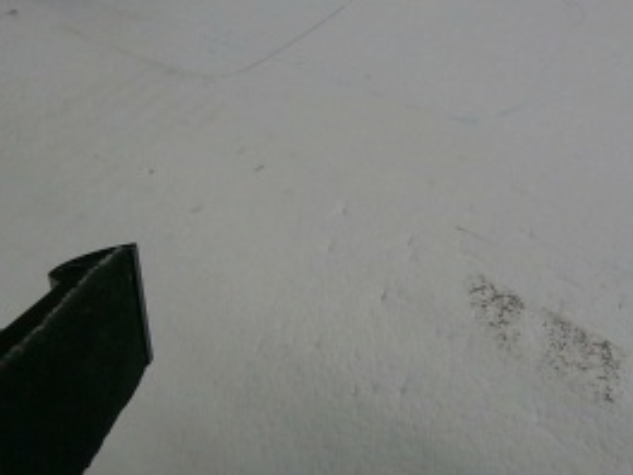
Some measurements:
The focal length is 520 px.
Q1. distance point (312,257) and point (447,97)
(Unit: cm)
A1. 12.3 cm

Q2. Taking depth into account, what's the distance between point (231,77) and point (39,231) (cm)?
A2. 12.3 cm

Q3. point (447,97) further than 49 cm from cam
Write 1 for yes and 0 for no.
A3. 0

Q4. If you stretched a string from point (591,205) straight to point (281,99), how long would it be (cm)?
A4. 14.6 cm

Q5. Which one's further back, point (312,257) or point (569,406)?
A5. point (312,257)

Q6. What depth would a depth sensor at the camera report for point (591,205) (cm)?
A6. 20.1 cm

